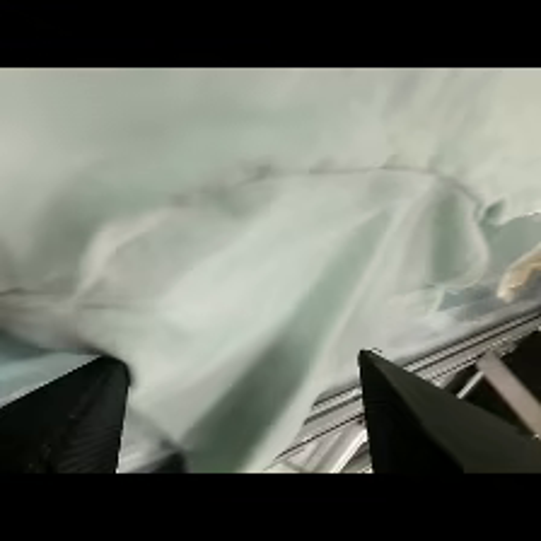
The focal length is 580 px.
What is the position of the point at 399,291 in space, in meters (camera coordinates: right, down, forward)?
(0.072, 0.005, 0.284)

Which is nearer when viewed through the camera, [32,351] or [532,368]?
[32,351]

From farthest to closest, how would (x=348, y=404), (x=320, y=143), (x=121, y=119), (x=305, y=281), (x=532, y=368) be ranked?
1. (x=532, y=368)
2. (x=348, y=404)
3. (x=305, y=281)
4. (x=320, y=143)
5. (x=121, y=119)

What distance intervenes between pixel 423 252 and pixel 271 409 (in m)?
0.10

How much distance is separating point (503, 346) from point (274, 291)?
0.41 m

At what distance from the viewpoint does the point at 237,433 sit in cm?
25.7

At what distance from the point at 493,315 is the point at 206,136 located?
441 millimetres

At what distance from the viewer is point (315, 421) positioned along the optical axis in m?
0.33

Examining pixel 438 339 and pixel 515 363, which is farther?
pixel 515 363

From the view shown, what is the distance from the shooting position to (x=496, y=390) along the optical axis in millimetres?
509

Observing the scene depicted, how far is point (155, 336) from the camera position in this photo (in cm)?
17.4

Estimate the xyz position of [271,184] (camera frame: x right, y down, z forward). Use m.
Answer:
(0.006, -0.027, 0.166)

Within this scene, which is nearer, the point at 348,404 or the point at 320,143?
the point at 320,143

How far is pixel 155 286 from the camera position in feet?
0.53

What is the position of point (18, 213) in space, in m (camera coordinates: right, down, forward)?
(-0.048, -0.014, 0.120)

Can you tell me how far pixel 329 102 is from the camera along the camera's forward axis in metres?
0.16

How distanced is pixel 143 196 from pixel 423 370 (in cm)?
34.4

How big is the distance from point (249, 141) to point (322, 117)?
0.084ft

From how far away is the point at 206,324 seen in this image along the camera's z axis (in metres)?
0.19

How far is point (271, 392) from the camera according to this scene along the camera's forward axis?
25.4 cm

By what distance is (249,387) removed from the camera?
24.6 cm

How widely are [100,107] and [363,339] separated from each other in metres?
0.22

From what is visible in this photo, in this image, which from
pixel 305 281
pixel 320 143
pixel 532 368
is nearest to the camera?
pixel 320 143
